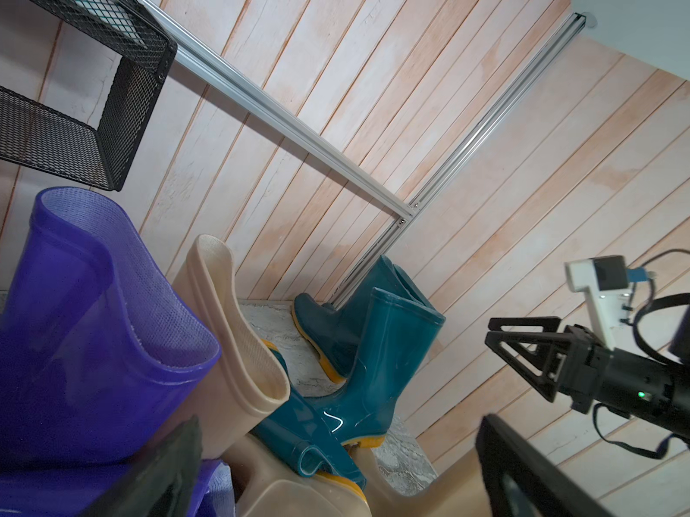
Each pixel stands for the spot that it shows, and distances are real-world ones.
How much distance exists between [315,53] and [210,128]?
0.617 ft

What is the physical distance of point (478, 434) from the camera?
0.308ft

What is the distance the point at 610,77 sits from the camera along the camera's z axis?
0.669m

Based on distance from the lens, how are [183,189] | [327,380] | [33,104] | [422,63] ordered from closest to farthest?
[33,104] < [183,189] < [422,63] < [327,380]

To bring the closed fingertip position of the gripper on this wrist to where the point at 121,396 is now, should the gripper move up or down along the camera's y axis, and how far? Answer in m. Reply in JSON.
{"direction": "down", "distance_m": 0.024}

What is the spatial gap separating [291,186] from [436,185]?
1.486 feet

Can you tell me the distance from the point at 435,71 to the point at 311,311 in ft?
1.841

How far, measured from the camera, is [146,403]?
0.167m

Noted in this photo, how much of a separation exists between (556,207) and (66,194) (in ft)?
2.819

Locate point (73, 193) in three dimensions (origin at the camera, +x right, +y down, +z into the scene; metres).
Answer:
(-0.187, -0.042, 0.196)

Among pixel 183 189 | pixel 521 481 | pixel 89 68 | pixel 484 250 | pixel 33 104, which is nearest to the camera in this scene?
pixel 521 481

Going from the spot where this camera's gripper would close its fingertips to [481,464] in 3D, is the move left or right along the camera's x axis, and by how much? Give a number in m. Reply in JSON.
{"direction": "right", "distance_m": 0.045}

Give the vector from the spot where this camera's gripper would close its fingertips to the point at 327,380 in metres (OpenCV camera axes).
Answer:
(-0.039, 0.207, 0.558)

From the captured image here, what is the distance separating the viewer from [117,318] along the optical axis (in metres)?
0.160

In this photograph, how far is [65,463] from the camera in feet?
0.614

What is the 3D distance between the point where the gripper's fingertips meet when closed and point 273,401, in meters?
0.114

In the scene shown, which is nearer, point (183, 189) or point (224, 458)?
point (224, 458)

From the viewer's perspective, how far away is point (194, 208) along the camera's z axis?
0.477m

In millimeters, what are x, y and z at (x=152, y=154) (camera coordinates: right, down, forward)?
(-264, -134, 394)

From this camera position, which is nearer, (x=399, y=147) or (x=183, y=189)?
(x=183, y=189)

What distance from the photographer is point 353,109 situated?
543 mm

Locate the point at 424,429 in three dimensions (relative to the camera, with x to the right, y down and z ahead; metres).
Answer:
(0.217, 0.443, 0.794)

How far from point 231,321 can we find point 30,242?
0.133m

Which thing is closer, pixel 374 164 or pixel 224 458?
pixel 224 458

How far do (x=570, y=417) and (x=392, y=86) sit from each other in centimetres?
75.8

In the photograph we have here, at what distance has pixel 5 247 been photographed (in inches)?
13.60

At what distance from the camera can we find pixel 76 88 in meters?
0.306
